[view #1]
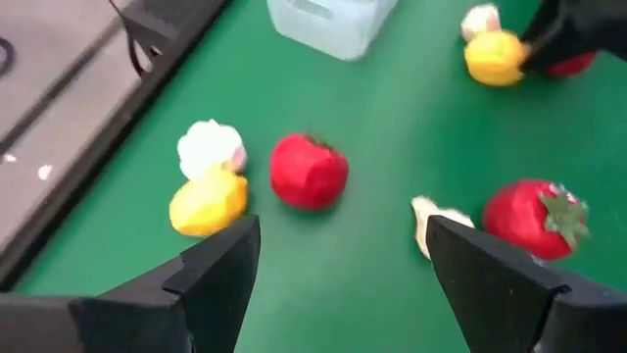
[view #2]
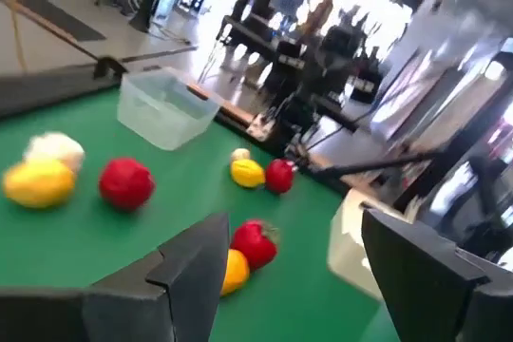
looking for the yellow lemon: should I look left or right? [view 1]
left
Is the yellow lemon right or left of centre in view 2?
left
